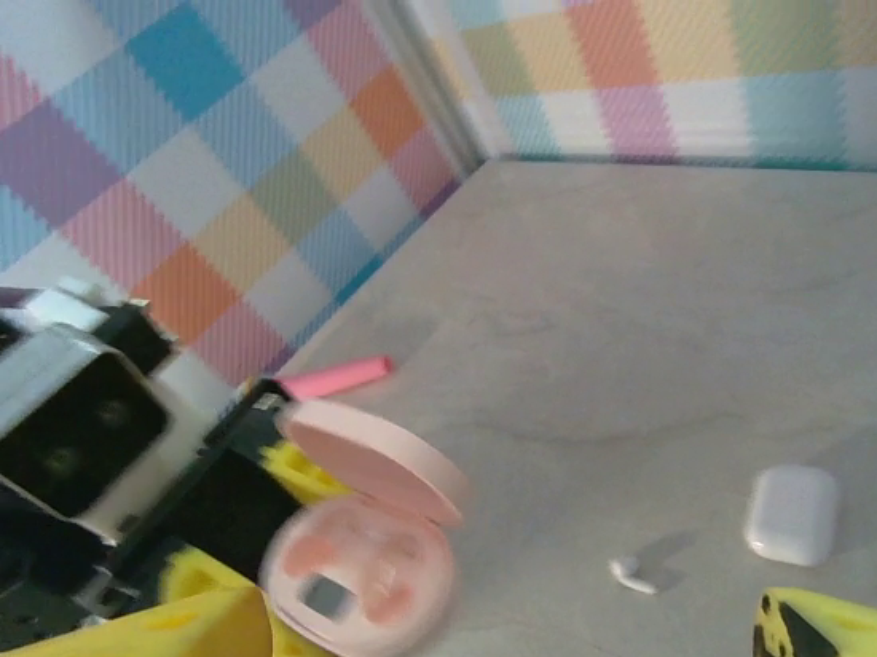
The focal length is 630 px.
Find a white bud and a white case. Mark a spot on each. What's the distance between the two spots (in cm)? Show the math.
White bud: at (629, 573), depth ≈ 38.6 cm
White case: at (793, 515), depth ≈ 34.8 cm
Difference across the image ≈ 9.5 cm
Depth difference = 38.6 - 34.8 = 3.8 cm
Total distance = √(difference across the image² + depth difference²) = √(9.5² + 3.8²) = 10.2 cm
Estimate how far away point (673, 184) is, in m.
0.644
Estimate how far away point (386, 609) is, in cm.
15.4
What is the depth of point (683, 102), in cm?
62.4
